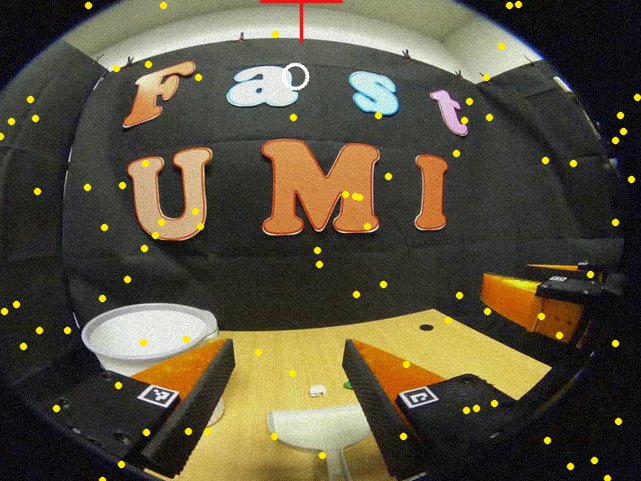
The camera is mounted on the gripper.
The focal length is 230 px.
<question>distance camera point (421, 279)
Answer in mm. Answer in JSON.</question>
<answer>{"value_mm": 756}</answer>
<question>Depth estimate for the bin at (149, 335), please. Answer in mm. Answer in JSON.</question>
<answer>{"value_mm": 285}</answer>
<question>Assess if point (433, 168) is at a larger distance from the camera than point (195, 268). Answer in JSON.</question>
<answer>{"value": true}</answer>
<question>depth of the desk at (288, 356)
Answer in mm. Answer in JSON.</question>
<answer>{"value_mm": 542}</answer>
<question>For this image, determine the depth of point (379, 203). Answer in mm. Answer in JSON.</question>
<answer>{"value_mm": 687}</answer>
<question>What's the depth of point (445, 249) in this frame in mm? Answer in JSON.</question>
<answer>{"value_mm": 761}</answer>
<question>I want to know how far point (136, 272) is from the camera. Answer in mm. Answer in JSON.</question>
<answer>{"value_mm": 539}</answer>
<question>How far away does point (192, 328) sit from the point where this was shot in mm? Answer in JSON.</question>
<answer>{"value_mm": 319}</answer>
